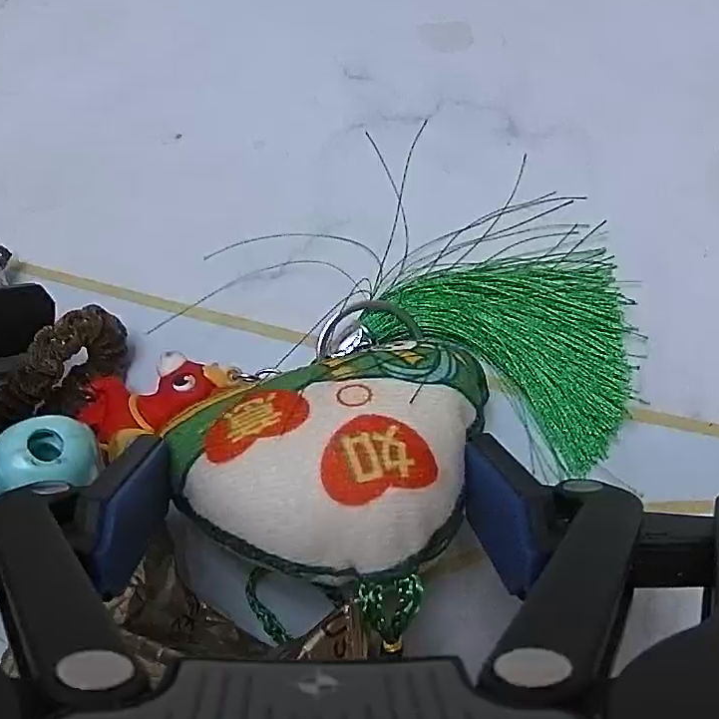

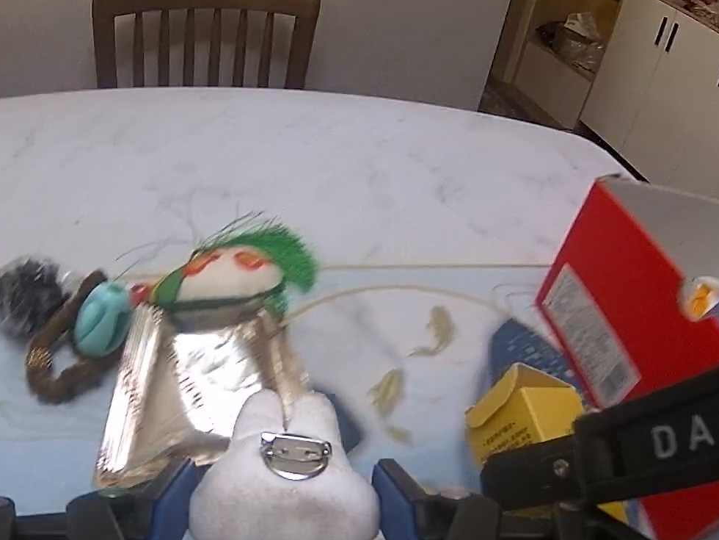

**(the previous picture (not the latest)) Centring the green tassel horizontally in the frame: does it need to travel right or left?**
left

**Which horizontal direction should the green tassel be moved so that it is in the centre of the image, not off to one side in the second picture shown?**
right

